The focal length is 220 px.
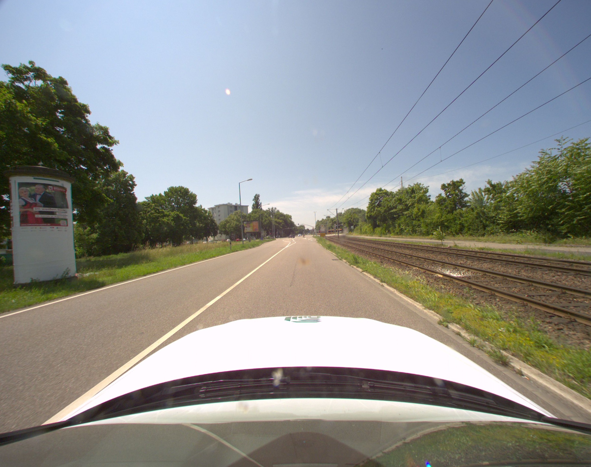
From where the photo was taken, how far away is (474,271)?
7.52 m

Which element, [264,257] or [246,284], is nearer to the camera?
[246,284]

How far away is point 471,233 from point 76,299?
29.9 m

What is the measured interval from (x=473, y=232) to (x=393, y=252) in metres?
14.5

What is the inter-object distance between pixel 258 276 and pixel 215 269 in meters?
3.18

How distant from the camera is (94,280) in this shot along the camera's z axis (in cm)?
775

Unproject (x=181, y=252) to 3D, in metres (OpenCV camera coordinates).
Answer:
(-10.75, 1.78, 20.05)

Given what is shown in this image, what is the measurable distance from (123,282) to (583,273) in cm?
1456

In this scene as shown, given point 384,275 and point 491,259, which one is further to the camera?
point 491,259

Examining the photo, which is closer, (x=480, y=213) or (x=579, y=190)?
(x=579, y=190)

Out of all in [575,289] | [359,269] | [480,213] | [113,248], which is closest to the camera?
[575,289]

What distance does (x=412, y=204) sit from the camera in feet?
115

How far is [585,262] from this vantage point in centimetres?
739

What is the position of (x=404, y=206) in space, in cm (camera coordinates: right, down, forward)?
(1881, -458, 3960)

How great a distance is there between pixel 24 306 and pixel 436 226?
35.2 m

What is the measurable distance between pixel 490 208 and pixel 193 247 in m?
29.5

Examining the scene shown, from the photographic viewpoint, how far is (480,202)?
22196mm

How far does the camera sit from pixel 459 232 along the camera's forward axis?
83.3ft

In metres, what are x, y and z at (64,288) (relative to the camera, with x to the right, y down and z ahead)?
(-7.34, 1.74, 6.90)

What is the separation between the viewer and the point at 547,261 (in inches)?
333

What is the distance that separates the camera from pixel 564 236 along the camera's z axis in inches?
583

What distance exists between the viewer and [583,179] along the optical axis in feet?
42.4

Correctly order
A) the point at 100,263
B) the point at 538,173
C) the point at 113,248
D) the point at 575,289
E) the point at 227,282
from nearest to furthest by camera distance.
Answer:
the point at 575,289
the point at 227,282
the point at 100,263
the point at 538,173
the point at 113,248
